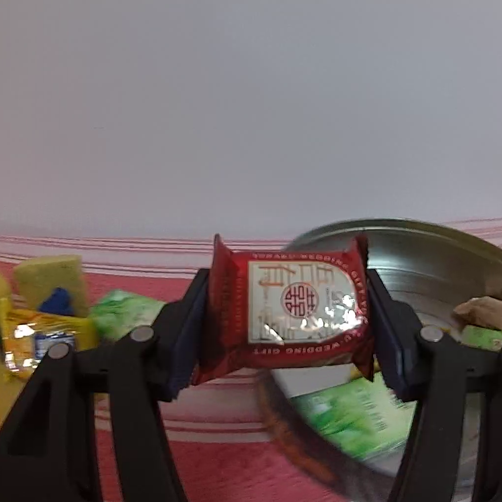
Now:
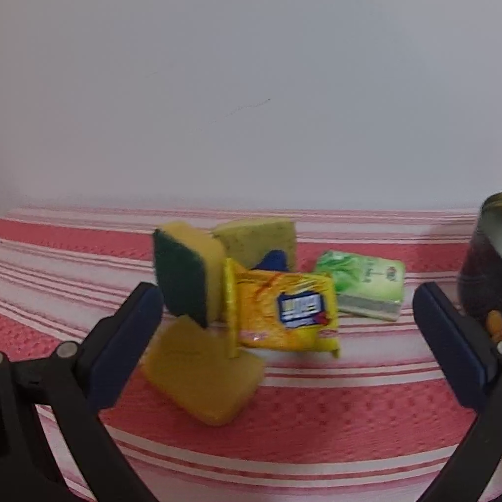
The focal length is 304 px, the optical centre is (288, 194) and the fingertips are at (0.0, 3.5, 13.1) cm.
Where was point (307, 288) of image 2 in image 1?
[61, 330]
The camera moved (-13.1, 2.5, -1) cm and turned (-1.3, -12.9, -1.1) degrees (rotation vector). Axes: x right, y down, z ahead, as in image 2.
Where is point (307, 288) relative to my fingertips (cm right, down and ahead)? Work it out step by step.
Same point in image 1: (61, 330)
Lens distortion: too large to triangulate
Estimated depth ≈ 18.6 cm
Right of the camera ≈ 1.2 cm
Down from the camera ≈ 5.9 cm
From the fingertips = (right, down, depth) − fingertips = (1.2, 5.9, 18.6) − (0.0, 3.5, 13.1) = (1.2, 2.4, 5.5) cm
If I closed now, would that point be between the fingertips? no
